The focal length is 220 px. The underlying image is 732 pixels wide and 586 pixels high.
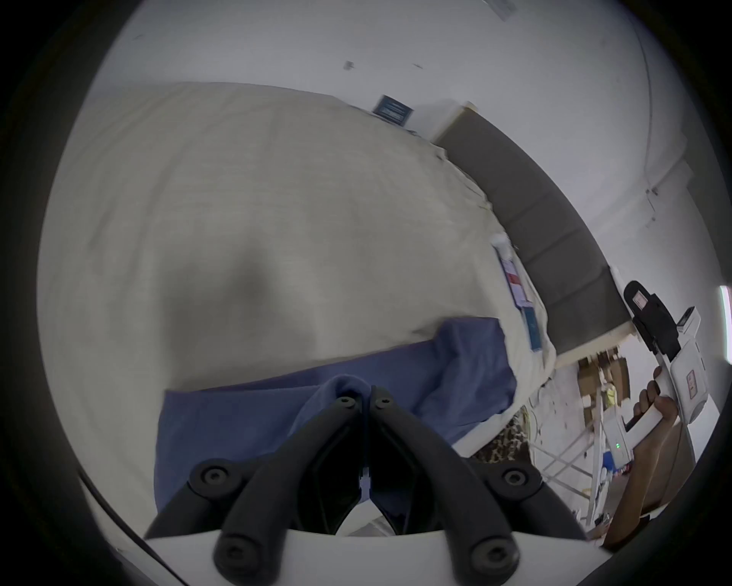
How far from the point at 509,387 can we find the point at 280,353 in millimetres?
335

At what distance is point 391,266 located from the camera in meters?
0.316

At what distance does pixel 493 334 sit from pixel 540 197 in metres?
0.575

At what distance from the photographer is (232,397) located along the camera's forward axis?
139mm

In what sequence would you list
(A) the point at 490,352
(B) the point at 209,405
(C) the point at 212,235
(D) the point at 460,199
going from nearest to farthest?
(B) the point at 209,405 < (C) the point at 212,235 < (A) the point at 490,352 < (D) the point at 460,199

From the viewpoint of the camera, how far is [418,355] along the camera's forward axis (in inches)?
10.10

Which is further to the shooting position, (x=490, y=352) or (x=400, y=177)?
(x=400, y=177)

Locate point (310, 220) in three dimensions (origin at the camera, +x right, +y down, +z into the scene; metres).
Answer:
(-0.076, -0.098, 0.275)

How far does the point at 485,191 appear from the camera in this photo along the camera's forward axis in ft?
2.301

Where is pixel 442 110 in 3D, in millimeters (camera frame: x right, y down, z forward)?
(396, -951, 813)

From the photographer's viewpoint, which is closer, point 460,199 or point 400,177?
point 400,177

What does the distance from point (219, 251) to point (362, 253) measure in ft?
0.602

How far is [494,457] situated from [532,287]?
501mm

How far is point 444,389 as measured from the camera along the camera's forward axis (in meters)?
0.233

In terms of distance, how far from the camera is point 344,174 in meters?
0.363

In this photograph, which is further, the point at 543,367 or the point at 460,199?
the point at 460,199

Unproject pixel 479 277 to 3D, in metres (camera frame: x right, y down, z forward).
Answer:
(0.256, -0.037, 0.448)

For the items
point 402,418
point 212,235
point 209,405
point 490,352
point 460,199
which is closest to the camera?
point 402,418

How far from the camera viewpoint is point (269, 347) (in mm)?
186

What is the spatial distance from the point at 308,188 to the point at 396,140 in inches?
21.35

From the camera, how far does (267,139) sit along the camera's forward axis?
310 mm

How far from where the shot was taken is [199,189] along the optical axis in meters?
0.203

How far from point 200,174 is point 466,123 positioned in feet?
3.553
